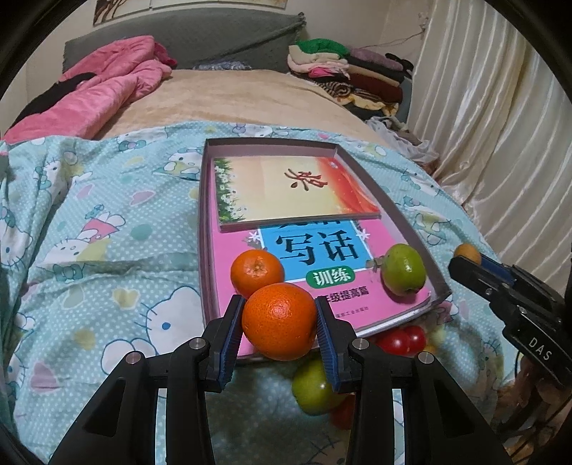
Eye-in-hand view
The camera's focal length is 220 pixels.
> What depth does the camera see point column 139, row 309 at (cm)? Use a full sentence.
In camera coordinates, point column 139, row 309 has a depth of 15.1 centimeters.
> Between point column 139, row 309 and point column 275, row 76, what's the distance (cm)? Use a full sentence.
The vector from point column 139, row 309 to point column 275, row 76 has a length of 143.5 centimeters.
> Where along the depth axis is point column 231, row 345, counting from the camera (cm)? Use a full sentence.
Along the camera's viewing axis, point column 231, row 345 is 8.3 centimeters out.
